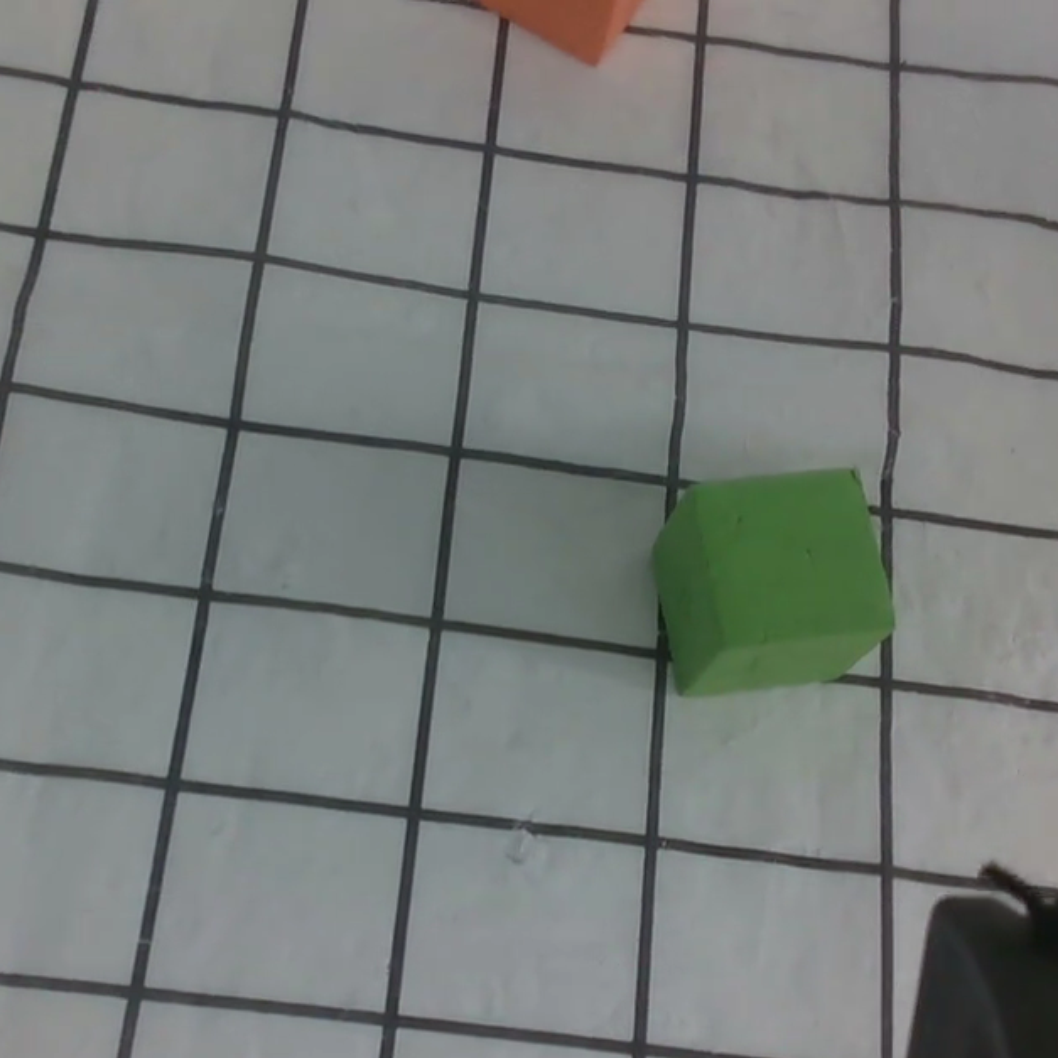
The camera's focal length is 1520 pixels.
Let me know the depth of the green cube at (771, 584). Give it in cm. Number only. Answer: 28.7
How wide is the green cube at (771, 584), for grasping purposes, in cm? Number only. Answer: 4.5
